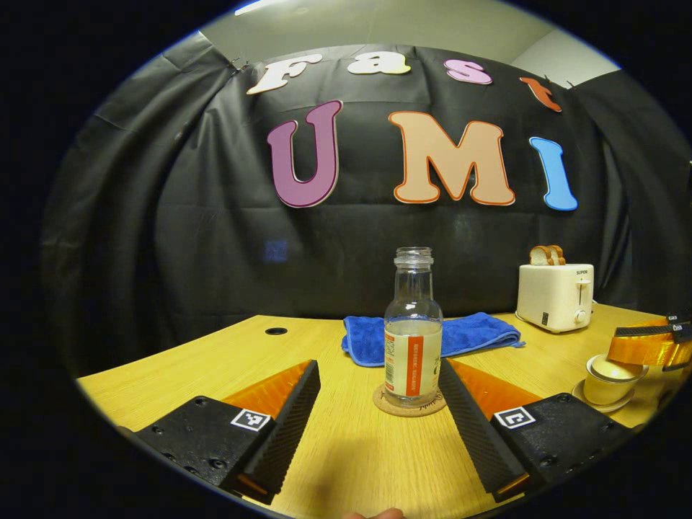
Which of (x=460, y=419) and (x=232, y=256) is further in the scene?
(x=232, y=256)

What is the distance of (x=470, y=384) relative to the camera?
0.312ft

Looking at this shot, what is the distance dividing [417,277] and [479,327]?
0.285 meters

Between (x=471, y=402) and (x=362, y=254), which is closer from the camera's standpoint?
(x=471, y=402)

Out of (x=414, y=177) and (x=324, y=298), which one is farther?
(x=324, y=298)

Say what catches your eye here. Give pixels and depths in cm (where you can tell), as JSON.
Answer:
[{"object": "clear water bottle", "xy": [413, 331]}, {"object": "pale teacup", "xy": [605, 389]}, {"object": "round cork coaster", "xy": [410, 405], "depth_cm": 18.2}]

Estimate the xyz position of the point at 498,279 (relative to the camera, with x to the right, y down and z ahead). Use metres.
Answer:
(0.384, 0.057, 0.490)

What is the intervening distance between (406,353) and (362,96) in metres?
0.711

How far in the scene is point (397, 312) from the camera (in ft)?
0.647

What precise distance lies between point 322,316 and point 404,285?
43.4cm

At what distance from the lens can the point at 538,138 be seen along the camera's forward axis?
0.425 meters

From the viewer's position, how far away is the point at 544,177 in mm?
437

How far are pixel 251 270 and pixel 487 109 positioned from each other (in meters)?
0.887

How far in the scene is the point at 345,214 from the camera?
1.821 ft

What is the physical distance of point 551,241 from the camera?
1.476ft

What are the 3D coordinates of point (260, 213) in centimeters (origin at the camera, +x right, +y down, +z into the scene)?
(-24.3, -14.5, 60.8)

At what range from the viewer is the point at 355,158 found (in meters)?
0.534

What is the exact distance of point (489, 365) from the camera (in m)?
0.253
